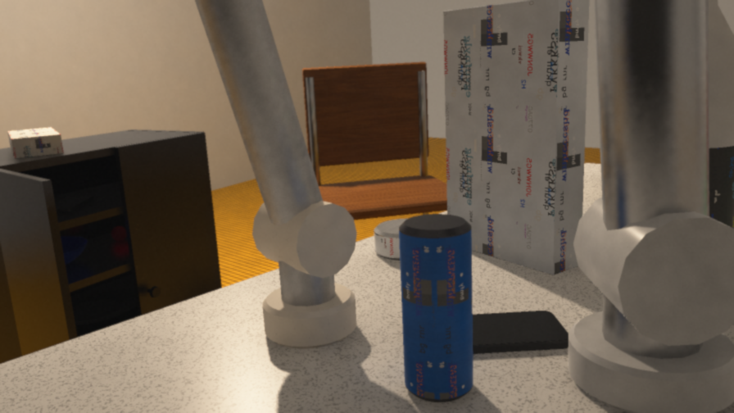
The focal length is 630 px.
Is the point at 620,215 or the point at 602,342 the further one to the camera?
the point at 602,342

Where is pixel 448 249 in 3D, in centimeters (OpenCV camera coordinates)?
(5.7, 3.0, 44.0)

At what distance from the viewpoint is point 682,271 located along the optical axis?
16.44 inches

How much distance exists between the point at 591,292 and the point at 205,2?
1.557 feet

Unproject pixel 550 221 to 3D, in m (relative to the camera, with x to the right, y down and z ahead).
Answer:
(0.207, 0.017, 0.711)

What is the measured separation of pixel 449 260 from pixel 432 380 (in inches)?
3.66

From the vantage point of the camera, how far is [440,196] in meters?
1.89

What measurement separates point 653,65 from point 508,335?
0.26m

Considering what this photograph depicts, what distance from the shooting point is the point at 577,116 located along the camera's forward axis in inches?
27.56

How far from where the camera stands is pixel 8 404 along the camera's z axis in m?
0.50

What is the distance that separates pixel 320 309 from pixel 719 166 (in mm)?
397

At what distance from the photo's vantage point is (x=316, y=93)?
207.0cm

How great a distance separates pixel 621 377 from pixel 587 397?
3.9 centimetres

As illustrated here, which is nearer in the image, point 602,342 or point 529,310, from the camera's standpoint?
point 602,342

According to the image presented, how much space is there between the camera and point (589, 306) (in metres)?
0.63

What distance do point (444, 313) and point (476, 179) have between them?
372 millimetres

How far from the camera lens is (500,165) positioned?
2.490ft

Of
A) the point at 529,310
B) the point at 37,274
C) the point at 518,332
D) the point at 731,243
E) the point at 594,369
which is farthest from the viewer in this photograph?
the point at 37,274

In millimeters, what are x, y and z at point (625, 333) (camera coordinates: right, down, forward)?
(188, 93, 460)

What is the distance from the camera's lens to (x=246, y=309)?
2.192 ft

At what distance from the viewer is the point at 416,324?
0.46m

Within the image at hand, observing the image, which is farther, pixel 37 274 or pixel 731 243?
pixel 37 274

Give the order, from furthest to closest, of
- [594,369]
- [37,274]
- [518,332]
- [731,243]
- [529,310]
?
[37,274], [529,310], [518,332], [594,369], [731,243]
